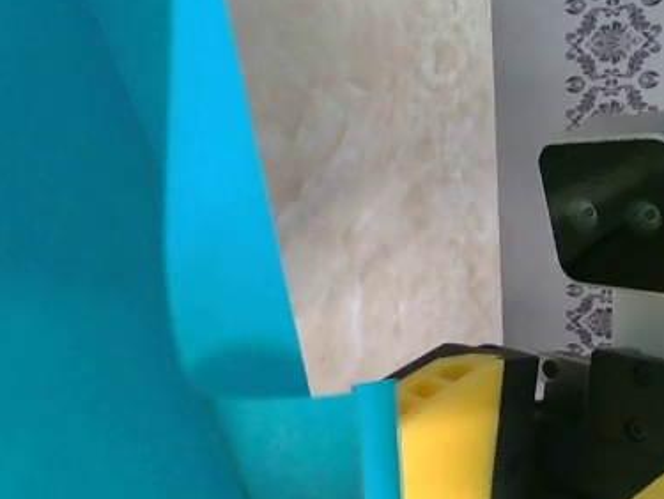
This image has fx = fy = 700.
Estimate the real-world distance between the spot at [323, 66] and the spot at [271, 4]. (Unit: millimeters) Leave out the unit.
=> 42
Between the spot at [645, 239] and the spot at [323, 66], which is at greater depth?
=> spot at [323, 66]
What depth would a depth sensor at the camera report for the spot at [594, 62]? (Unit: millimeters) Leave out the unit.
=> 557
